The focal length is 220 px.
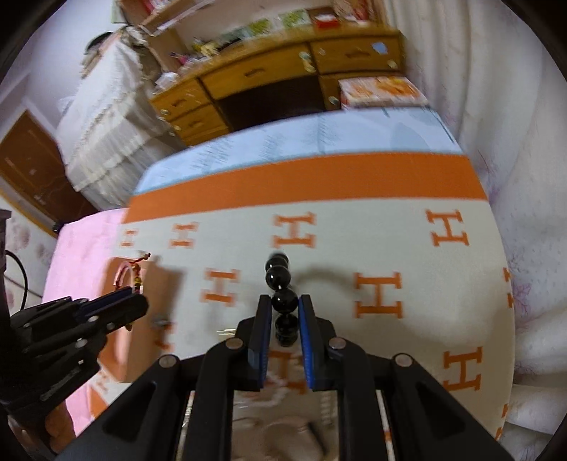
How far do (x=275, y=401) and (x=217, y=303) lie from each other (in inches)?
4.89

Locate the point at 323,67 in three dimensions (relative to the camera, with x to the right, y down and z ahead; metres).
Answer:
(0.152, -0.633, 0.663)

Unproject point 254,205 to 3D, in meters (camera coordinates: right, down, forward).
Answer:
(-0.038, -0.033, 0.282)

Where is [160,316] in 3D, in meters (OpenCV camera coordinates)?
(-0.166, 0.113, 0.242)

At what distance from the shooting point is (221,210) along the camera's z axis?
0.981ft

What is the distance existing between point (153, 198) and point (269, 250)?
30.6 cm

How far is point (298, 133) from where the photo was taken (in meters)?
0.336

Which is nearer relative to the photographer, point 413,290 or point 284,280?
point 284,280

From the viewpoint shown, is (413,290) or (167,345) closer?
(413,290)

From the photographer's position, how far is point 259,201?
0.282 metres

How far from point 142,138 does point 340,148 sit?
46.33 inches

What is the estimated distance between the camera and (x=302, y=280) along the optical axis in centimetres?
21.2

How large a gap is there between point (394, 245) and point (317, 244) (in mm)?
81

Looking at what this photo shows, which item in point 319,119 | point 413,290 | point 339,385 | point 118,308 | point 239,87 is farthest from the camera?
point 239,87

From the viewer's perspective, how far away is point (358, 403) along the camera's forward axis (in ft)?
0.145

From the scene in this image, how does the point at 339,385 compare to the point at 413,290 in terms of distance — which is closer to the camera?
the point at 339,385

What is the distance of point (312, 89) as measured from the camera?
2.597 feet

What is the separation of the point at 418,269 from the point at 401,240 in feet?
0.114

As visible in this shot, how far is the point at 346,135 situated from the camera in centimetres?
29.9

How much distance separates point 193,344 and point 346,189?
0.842 ft

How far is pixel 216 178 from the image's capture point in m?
0.343

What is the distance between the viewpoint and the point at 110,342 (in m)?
0.246

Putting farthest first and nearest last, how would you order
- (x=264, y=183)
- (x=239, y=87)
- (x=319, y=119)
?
(x=239, y=87)
(x=319, y=119)
(x=264, y=183)
